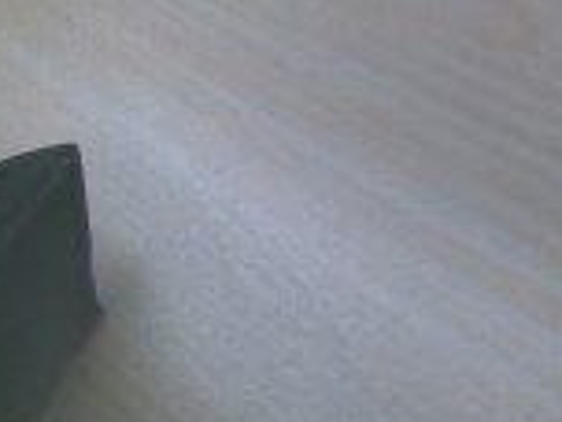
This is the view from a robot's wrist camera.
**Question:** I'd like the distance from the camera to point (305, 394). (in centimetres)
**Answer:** About 9.9 centimetres.

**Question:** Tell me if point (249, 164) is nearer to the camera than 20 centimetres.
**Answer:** Yes.

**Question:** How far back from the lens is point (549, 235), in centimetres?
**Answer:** About 10.4 centimetres.

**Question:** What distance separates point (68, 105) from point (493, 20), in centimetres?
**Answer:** About 6.4 centimetres.

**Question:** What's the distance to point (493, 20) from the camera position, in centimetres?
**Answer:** About 11.8 centimetres.

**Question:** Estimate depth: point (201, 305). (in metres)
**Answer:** About 0.105 metres.

